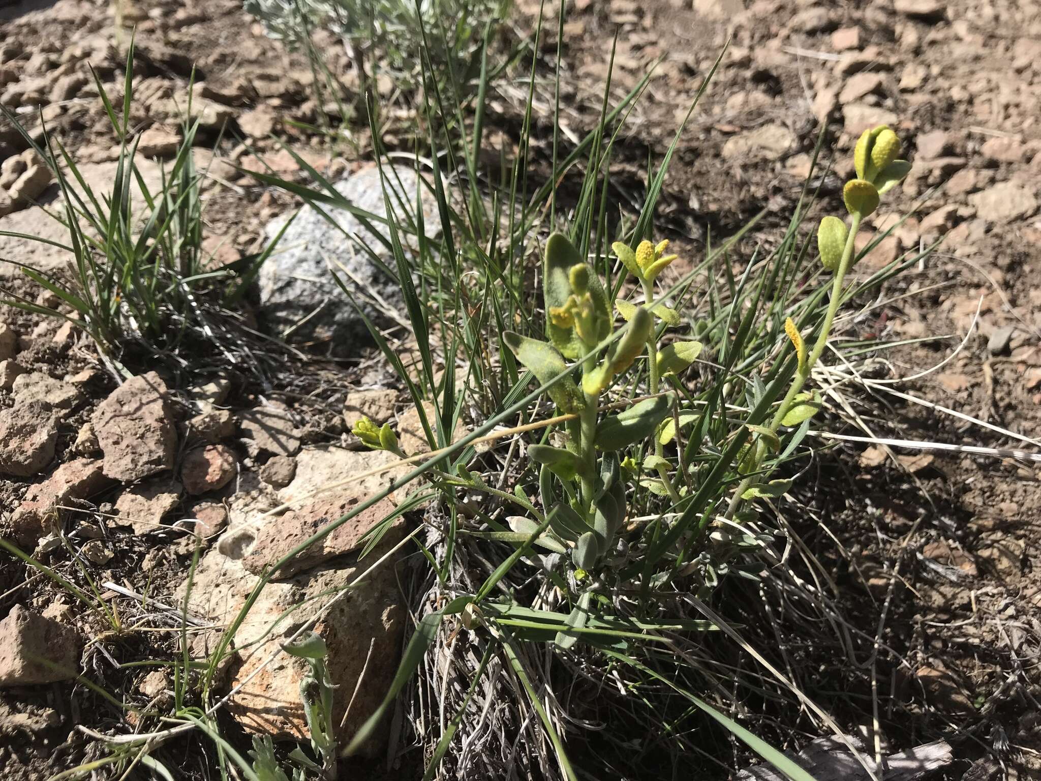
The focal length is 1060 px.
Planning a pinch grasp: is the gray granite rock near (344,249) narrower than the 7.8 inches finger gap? yes
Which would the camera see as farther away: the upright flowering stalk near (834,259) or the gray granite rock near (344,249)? the gray granite rock
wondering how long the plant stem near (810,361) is 5 inches
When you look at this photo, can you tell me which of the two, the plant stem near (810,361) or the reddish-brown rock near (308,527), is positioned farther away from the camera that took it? the reddish-brown rock
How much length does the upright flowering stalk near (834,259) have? 6 inches
